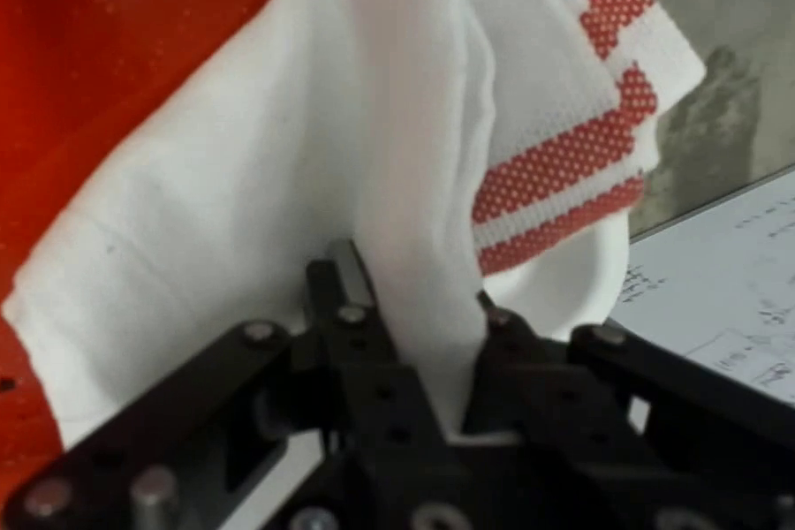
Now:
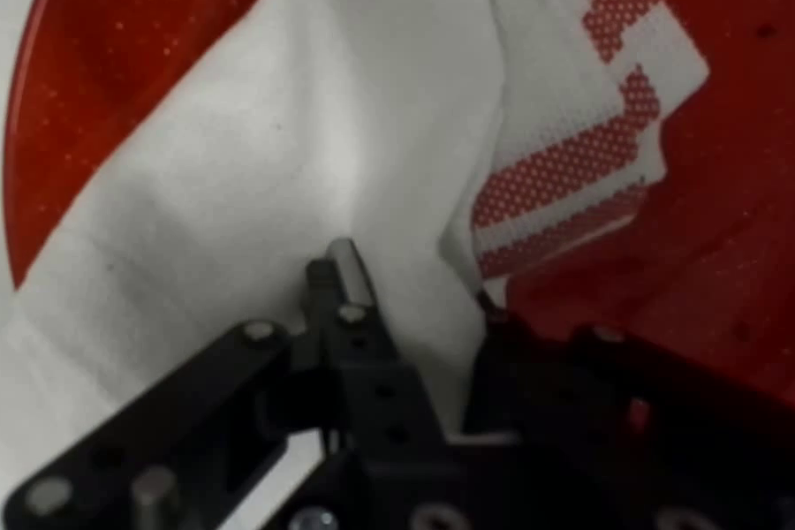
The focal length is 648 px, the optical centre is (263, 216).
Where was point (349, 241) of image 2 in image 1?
moved
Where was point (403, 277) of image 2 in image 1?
moved
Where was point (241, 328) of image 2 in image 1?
on the gripper
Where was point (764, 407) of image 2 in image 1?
on the gripper
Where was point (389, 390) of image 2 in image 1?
on the gripper
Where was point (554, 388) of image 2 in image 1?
on the gripper
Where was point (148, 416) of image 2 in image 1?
on the gripper
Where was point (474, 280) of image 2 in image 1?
moved
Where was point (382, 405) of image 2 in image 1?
on the gripper
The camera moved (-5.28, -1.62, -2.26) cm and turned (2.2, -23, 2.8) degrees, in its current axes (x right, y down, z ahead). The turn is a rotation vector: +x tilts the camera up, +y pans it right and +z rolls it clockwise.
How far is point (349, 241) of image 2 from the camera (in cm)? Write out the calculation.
Same point in image 1: it moved, so can't triangulate
Depth ≈ 15.3 cm
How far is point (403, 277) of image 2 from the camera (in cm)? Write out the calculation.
Same point in image 1: it moved, so can't triangulate
Depth ≈ 13.8 cm
